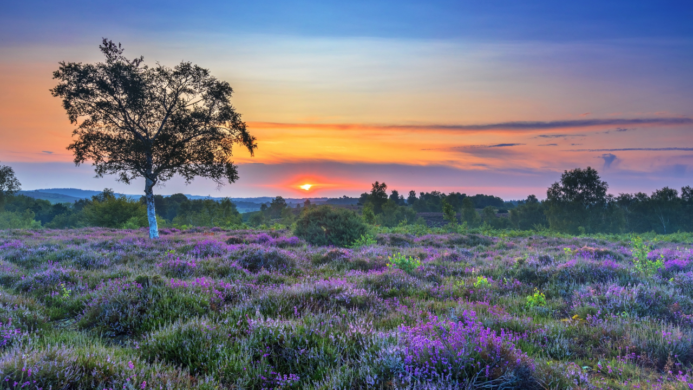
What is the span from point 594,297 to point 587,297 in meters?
0.19

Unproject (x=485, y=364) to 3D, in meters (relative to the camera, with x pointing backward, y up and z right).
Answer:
(-3.35, -1.81, 1.49)

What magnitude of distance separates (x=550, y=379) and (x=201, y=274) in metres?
7.72

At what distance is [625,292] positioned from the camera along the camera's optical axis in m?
6.07

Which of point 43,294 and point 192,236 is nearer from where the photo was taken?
point 43,294

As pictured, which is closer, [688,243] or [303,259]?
[303,259]

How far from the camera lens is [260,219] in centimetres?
7469

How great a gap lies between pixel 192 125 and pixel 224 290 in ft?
52.0

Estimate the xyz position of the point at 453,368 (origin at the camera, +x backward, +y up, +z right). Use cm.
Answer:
(-318, -177, 109)

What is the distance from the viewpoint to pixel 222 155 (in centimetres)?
2002

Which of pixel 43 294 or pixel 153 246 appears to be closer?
pixel 43 294

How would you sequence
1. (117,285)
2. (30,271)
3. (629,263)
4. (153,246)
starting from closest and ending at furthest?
(117,285) < (30,271) < (629,263) < (153,246)

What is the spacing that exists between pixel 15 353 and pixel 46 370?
66cm

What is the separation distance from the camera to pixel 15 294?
6188 mm

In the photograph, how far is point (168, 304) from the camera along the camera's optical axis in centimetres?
554

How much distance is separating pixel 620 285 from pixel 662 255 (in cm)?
373

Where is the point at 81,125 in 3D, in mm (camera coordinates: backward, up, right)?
(-18078, 3996, -15342)

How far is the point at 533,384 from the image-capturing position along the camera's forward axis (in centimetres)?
320

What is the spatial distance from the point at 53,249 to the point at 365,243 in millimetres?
12487

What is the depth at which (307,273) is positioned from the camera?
8.85 metres

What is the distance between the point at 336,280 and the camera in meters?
7.24

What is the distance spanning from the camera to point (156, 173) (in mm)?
19172

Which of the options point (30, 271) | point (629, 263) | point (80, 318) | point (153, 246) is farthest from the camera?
point (153, 246)
